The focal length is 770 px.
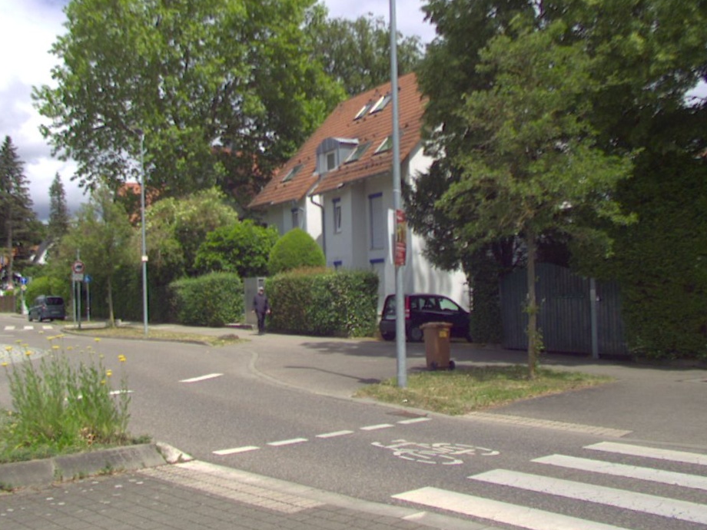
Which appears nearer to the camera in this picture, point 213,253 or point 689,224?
point 689,224

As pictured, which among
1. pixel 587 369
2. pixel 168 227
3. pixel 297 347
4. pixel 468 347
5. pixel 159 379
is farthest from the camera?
pixel 168 227

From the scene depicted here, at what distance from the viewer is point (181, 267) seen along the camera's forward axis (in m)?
38.8

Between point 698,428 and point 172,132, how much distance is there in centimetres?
3431

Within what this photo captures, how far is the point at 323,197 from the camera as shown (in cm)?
3473

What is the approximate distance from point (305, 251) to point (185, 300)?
366 inches

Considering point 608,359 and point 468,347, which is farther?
point 468,347

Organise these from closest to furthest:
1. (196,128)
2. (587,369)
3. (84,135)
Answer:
(587,369)
(196,128)
(84,135)

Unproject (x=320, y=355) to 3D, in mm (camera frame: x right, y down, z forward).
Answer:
(-887, 2252, 19620)

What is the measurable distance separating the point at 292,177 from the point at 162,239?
720cm

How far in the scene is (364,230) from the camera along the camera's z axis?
33.3m

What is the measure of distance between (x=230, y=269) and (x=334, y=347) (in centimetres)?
1379

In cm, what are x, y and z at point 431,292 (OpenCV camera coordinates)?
(302, 106, 3123)

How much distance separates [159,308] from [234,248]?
24.4 ft

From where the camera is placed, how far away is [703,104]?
1734cm

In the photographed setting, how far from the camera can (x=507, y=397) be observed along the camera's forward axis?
11173 mm

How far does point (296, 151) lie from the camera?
1825 inches

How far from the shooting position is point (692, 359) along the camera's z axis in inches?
614

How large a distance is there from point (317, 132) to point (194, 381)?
30.4m

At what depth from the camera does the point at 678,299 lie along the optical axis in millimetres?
15546

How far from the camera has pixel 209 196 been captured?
38855 mm

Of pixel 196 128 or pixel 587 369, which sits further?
pixel 196 128

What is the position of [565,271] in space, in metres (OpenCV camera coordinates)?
(4.76, 0.15, 18.21)
